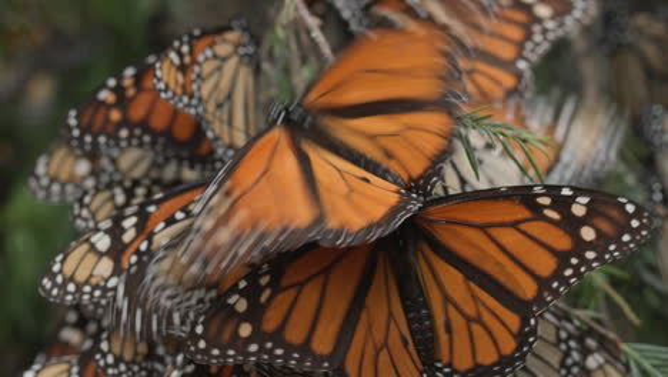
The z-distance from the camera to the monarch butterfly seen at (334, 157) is 26.6 centimetres.
